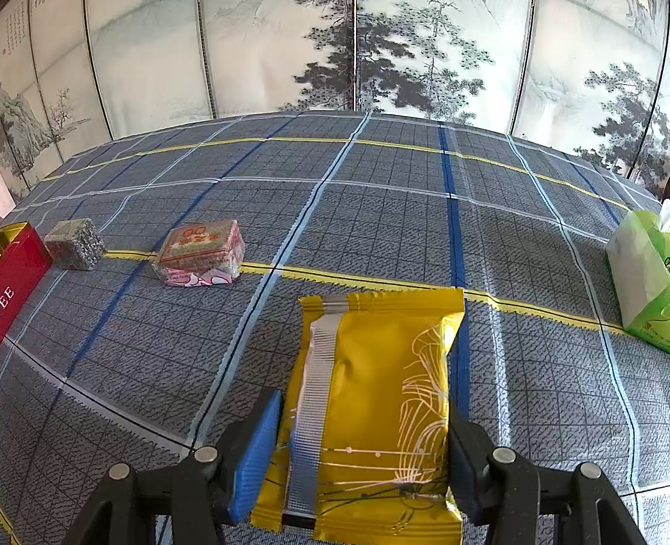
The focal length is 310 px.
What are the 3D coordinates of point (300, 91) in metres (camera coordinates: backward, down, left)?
(-0.828, -0.552, 0.111)

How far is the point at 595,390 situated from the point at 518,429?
0.186ft

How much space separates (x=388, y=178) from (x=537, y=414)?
21.5 centimetres

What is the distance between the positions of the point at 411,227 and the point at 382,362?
12.4 cm

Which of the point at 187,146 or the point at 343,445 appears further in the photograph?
the point at 187,146

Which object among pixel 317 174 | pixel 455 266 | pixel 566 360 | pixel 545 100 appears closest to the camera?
pixel 566 360

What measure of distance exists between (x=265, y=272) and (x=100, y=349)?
11.3 cm

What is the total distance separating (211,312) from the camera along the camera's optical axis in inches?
6.21

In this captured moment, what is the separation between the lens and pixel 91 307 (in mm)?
166

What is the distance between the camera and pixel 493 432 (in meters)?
0.10

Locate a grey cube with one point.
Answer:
(75, 244)

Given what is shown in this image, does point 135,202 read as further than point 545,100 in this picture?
No

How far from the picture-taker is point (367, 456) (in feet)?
0.28

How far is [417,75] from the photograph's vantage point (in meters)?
0.73

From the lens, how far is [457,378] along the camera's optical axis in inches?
4.83

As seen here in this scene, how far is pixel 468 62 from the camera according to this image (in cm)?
67.7

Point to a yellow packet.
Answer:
[373, 417]

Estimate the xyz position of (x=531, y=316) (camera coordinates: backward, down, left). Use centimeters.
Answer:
(-14.7, 2.1, -10.9)

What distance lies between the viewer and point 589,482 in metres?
0.04

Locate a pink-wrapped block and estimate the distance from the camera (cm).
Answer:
(201, 259), 16.1 cm
